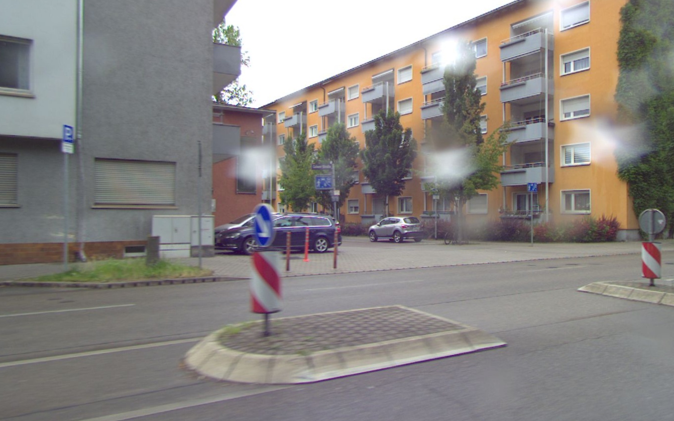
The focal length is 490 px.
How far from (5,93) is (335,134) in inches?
1326

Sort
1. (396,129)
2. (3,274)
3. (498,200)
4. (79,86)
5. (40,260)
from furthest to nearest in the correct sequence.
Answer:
(396,129), (498,200), (79,86), (40,260), (3,274)

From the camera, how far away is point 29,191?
47.0ft

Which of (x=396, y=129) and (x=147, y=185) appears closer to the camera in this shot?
(x=147, y=185)

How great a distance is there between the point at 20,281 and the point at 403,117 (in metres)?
35.3

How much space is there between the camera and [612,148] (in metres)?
27.4

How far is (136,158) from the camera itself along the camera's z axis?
15746 mm

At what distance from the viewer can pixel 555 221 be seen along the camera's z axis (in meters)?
27.8

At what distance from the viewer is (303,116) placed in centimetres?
5665

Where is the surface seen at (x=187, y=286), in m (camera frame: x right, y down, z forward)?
(-2.79, 1.36, 9.37)

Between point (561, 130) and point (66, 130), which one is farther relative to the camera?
point (561, 130)

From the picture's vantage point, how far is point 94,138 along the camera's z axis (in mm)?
15070

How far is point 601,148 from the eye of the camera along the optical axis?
28019mm

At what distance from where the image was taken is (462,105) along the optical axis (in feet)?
104

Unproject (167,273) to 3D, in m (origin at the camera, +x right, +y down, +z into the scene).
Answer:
(-3.81, 1.37, 11.27)

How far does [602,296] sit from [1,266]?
1357 cm

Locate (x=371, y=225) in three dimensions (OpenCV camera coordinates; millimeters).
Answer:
(2311, 933, 32224)

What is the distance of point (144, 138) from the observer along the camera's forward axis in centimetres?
1575

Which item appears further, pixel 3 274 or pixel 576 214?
pixel 576 214

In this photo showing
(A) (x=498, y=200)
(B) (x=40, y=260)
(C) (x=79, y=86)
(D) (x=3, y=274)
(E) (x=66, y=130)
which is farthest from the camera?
(A) (x=498, y=200)

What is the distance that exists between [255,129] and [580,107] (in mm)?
19604

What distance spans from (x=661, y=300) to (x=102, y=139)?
14808 mm

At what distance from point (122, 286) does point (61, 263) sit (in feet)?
11.4
